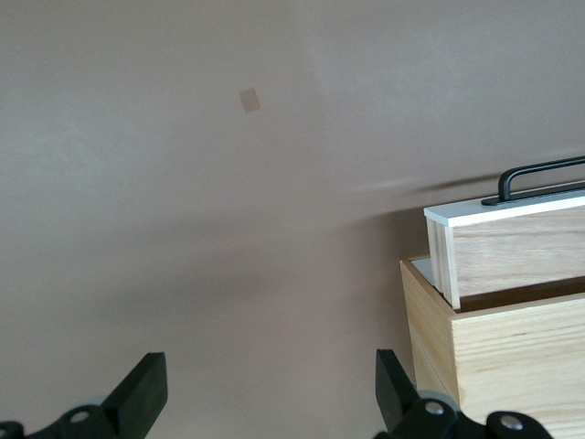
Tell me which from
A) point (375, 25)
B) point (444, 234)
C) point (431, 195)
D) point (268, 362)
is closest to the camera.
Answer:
point (444, 234)

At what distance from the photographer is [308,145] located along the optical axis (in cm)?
52.5

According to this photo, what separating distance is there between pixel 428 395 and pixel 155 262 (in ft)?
1.447

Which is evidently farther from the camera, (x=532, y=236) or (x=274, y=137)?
(x=274, y=137)

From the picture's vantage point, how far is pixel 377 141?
1.711ft

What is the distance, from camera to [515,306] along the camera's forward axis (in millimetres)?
352

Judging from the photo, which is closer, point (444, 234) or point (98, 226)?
point (444, 234)

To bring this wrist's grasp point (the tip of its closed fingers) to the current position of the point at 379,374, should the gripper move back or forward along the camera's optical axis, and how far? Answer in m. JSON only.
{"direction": "back", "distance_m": 0.022}

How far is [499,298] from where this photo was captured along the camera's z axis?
0.386 m

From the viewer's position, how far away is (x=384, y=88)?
50.6 centimetres

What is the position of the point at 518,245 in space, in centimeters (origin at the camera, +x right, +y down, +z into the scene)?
(24.3, 2.4, 38.3)

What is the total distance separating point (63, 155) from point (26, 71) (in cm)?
12.5

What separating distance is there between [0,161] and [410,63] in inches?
24.88

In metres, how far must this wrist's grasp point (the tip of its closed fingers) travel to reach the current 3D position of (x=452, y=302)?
0.281

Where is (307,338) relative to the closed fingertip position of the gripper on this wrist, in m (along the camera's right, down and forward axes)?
(0.031, 0.130, 0.426)

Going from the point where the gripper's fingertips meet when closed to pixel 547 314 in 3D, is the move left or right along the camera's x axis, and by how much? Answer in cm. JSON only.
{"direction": "right", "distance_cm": 26.1}

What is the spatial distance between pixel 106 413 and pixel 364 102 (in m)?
0.490

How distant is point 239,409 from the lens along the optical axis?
2.038 ft

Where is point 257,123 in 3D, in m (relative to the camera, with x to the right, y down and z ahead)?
(-0.056, -0.147, 0.520)

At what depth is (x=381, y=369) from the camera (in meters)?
0.137

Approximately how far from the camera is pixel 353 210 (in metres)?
0.544

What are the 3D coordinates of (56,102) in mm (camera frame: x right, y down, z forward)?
(-354, -179, 520)

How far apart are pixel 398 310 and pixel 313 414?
0.242 metres

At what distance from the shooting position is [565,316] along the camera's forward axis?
0.349m

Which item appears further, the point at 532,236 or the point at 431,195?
the point at 431,195

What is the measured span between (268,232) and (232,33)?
0.291 meters

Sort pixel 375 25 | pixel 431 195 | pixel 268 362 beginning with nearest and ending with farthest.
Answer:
1. pixel 375 25
2. pixel 431 195
3. pixel 268 362
